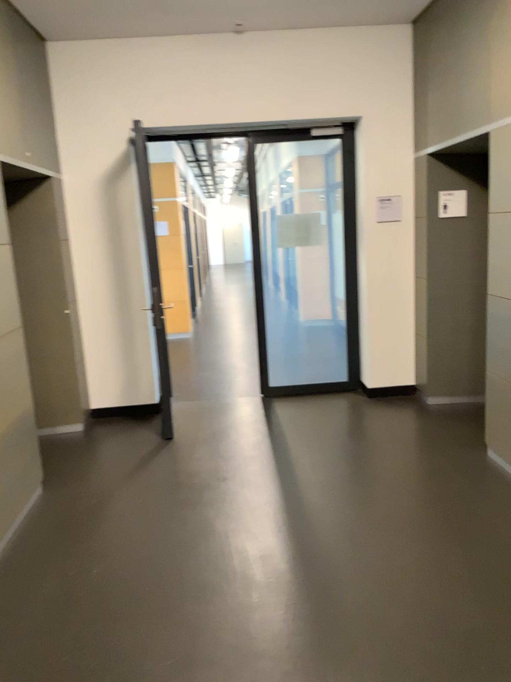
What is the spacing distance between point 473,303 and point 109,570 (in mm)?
3484

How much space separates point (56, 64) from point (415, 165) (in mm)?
3099

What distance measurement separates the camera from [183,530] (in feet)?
10.2

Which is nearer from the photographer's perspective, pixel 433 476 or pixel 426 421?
pixel 433 476

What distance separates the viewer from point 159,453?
4.21m

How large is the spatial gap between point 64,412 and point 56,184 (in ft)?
6.10

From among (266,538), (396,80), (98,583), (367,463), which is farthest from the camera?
(396,80)

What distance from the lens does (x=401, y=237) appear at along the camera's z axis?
498 centimetres

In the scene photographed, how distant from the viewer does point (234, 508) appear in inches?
130

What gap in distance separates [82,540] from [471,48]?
3.76 m

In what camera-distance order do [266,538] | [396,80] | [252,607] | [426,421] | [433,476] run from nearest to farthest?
[252,607] → [266,538] → [433,476] → [426,421] → [396,80]

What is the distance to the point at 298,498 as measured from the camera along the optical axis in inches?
134

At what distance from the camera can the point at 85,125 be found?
16.3ft

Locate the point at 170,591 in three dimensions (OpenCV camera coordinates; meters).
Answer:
(-0.38, 1.17, 2.58)

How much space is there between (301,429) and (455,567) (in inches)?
78.8

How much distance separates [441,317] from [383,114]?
183 centimetres

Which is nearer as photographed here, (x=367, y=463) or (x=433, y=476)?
(x=433, y=476)

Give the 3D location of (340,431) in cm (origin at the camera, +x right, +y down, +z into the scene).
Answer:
(67, 76, 443)

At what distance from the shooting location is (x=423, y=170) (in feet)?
15.2

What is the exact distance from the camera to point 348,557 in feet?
9.09

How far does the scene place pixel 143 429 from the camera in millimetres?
4738

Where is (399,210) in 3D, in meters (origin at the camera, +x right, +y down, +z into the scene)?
(1.26, -1.07, 4.97)

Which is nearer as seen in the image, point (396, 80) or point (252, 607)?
point (252, 607)
